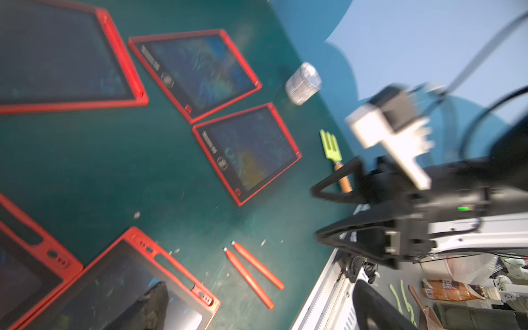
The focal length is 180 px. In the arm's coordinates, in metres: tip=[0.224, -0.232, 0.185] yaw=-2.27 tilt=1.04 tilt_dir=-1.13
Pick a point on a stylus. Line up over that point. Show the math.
Stylus: pixel (239, 248)
Spot straight below the gripper: (178, 277)
Error right in the picture ~ 0.081 m
Error up in the picture ~ 0.036 m
Picture right, in the arm's axes = (cos(yaw), sin(yaw)) = (cos(-2.27), sin(-2.27)) = (-0.644, -0.765)
Picture up, in the arm's axes = (-sin(yaw), cos(yaw)) = (0.765, -0.644)
Move = error right * picture right + error up * picture up = 0.081 * (-0.644, -0.765) + 0.036 * (0.765, -0.644) = (-0.025, -0.085) m
Goal = tip + move = (0.224, -0.232) + (-0.025, -0.085) = (0.199, -0.317) m
Distance to move = sqrt((-0.025)**2 + (-0.085)**2) = 0.089 m
Lined up already (within 0.02 m)? 0.089 >= 0.02, so no
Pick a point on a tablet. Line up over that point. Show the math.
Tablet: pixel (246, 141)
Spot straight below the gripper: (178, 277)
Error right in the picture ~ 0.084 m
Error up in the picture ~ 0.214 m
Picture right, in the arm's axes = (cos(yaw), sin(yaw)) = (cos(-2.27), sin(-2.27)) = (-0.644, -0.765)
Picture up, in the arm's axes = (-sin(yaw), cos(yaw)) = (0.765, -0.644)
Move = error right * picture right + error up * picture up = 0.084 * (-0.644, -0.765) + 0.214 * (0.765, -0.644) = (0.110, -0.202) m
Goal = tip + move = (0.224, -0.232) + (0.110, -0.202) = (0.334, -0.434) m
Distance to move = sqrt(0.110**2 + (-0.202)**2) = 0.230 m
Lined up already (within 0.02 m)? 0.230 >= 0.02, so no
